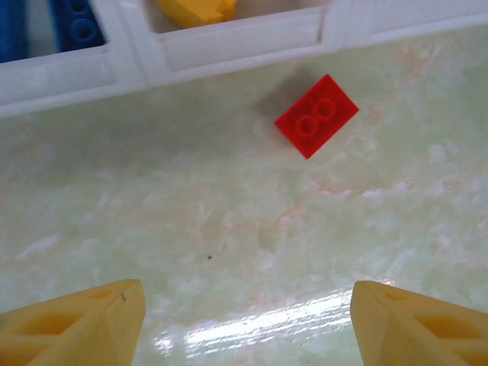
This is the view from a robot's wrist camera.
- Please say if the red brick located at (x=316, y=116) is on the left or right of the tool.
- Right.
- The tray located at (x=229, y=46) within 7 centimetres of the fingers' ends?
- No.
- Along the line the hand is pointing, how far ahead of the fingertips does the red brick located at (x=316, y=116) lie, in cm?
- 12.2 centimetres.
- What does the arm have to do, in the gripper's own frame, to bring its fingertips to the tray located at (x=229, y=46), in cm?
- 1.2 centimetres to the left, 5.8 centimetres up, 11.6 centimetres forward.
